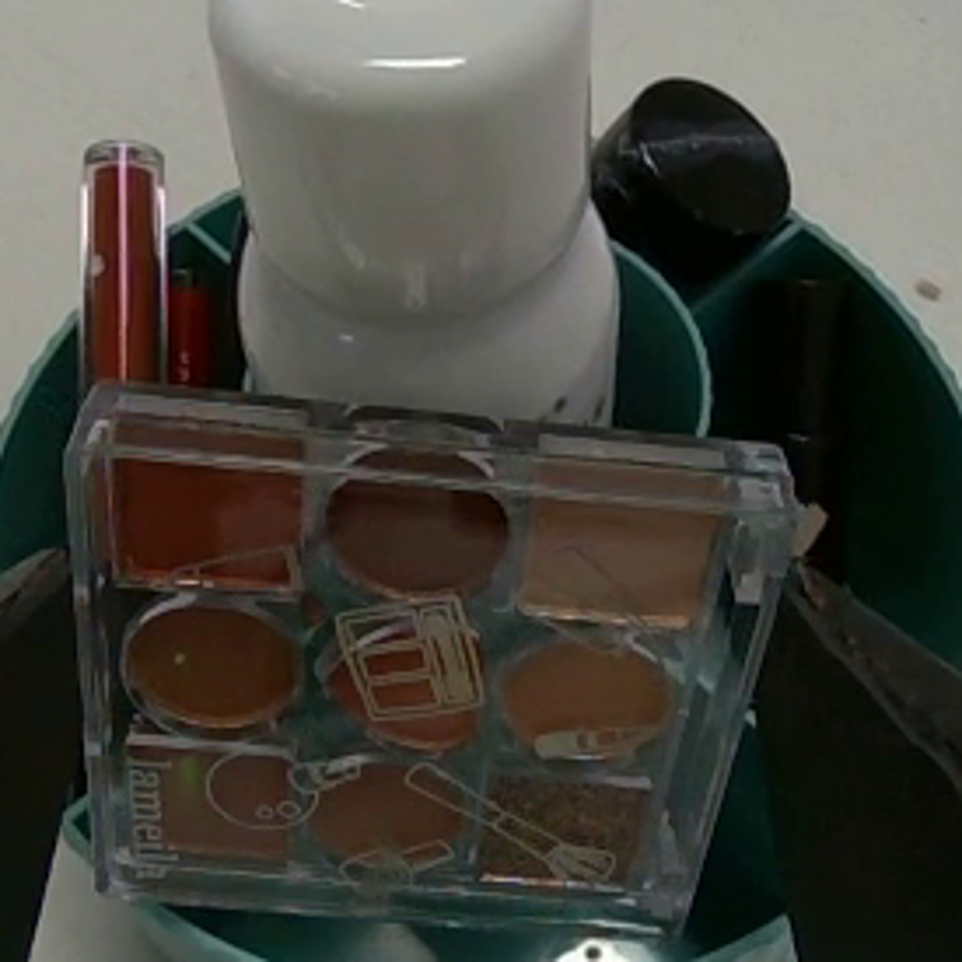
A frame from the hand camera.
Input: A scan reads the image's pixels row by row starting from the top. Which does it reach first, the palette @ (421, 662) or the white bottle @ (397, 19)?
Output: the white bottle
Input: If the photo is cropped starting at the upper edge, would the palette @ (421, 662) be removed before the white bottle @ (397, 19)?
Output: no
